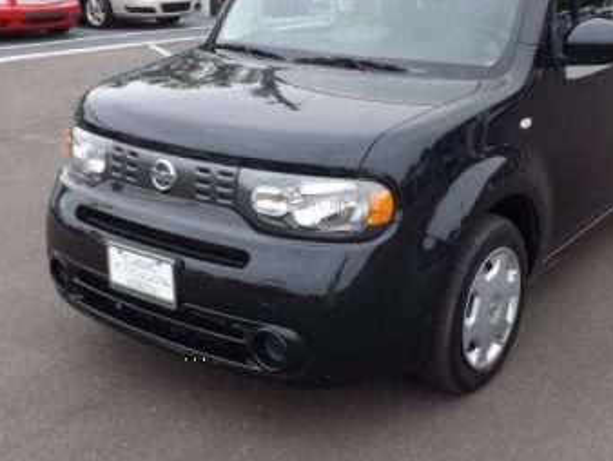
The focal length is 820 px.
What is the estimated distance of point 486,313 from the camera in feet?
10.4

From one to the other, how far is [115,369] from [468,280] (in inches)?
59.7

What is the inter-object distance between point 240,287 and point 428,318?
2.15ft

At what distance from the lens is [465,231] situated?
2855 mm

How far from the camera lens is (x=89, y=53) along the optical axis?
12189 mm

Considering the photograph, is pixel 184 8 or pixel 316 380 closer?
pixel 316 380

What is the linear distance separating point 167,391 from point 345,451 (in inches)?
31.1

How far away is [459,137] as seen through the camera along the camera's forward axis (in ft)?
9.25

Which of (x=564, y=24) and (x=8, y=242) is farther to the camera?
(x=8, y=242)

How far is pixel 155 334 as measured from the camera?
3.05 m

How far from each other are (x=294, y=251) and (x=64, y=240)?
1041 millimetres

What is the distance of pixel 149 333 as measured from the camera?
3.06 metres

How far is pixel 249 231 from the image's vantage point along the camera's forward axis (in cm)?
274

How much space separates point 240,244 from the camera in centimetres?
272

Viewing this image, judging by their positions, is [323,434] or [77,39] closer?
[323,434]

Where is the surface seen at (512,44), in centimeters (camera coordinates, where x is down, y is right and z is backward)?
(-74, 82, -320)

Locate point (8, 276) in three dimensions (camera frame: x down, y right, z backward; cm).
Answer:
(23, -152, -448)

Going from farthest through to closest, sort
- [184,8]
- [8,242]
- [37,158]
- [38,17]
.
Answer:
[184,8]
[38,17]
[37,158]
[8,242]

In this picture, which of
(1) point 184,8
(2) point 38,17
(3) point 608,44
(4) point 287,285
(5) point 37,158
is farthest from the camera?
(1) point 184,8

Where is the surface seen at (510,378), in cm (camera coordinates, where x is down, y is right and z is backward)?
(60, 83, -336)

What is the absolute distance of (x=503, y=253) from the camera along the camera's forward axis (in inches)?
125

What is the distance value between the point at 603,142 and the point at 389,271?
1.69 metres

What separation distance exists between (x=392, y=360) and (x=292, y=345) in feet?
1.21
